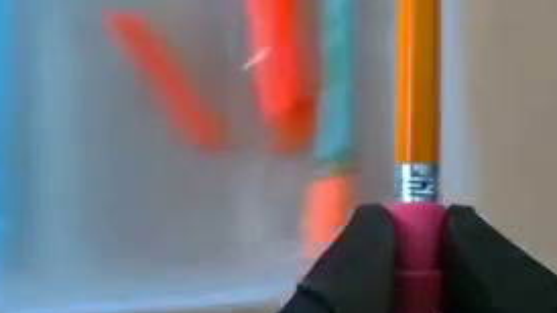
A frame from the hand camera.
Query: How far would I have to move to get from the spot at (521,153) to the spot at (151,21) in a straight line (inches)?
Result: Best guess: 4.9 in.
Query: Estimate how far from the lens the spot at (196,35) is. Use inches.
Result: Around 8.4 in.
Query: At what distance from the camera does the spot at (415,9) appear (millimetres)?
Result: 96 mm, roughly.
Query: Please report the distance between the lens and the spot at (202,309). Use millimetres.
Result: 204 mm, roughly.
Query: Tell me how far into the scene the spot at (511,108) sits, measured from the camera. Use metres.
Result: Approximately 0.200 m.
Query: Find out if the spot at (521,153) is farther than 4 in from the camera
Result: yep
